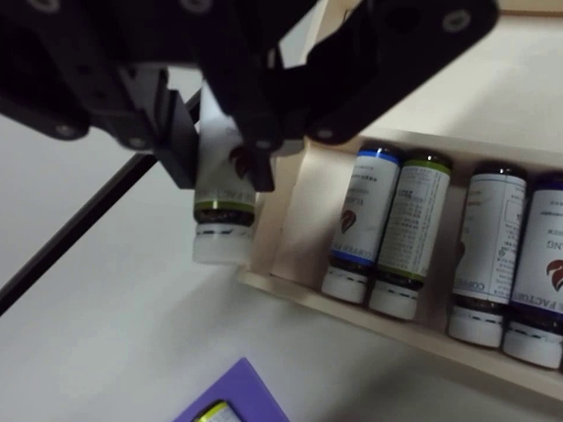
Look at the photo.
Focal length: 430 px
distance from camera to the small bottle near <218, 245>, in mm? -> Depth: 168 millimetres.
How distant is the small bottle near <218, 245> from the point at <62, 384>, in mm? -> It comes to 209 millimetres.
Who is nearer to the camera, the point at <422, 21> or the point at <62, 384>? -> The point at <422, 21>, by the look of it.
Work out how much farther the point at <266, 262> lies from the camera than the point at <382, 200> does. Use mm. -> About 33 millimetres further away.
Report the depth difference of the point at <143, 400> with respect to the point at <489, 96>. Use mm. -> I'd say 56 millimetres.
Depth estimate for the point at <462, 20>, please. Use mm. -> Maybe 79 millimetres.
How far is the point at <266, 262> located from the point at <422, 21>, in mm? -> Best guess: 179 millimetres.
